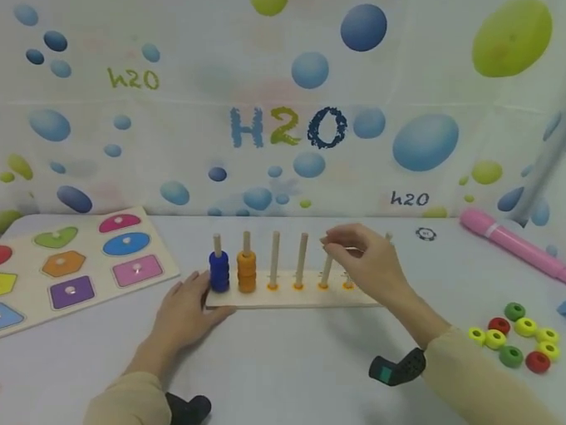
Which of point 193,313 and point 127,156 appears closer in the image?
point 193,313

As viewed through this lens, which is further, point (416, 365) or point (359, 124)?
point (359, 124)

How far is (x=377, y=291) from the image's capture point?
0.460 m

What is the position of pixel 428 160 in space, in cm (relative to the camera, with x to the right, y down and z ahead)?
(27.4, -10.9, 73.9)

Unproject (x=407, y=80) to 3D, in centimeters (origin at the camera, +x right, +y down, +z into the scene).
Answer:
(20.1, -23.6, 63.2)

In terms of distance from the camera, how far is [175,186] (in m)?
0.758

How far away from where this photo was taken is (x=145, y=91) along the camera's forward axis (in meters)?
0.630

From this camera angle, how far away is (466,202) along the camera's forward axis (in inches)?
31.93

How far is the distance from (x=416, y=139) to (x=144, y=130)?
474 millimetres

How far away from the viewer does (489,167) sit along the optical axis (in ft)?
2.448

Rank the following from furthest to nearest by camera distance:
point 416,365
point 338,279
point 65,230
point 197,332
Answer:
point 65,230 > point 338,279 > point 197,332 > point 416,365

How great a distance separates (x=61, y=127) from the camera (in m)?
0.643

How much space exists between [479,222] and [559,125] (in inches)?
9.54

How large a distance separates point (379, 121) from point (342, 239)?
10.77 inches

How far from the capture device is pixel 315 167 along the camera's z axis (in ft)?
2.430

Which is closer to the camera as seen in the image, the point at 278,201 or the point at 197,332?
the point at 197,332

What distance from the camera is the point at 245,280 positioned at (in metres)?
0.620

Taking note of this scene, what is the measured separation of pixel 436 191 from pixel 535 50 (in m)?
0.312

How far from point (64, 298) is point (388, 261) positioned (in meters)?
0.475

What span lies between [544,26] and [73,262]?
844 mm

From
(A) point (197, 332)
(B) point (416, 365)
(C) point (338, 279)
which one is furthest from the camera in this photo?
(C) point (338, 279)

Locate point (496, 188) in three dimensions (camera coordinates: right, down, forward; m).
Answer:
(0.428, -0.053, 0.785)

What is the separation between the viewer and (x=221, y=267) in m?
0.592
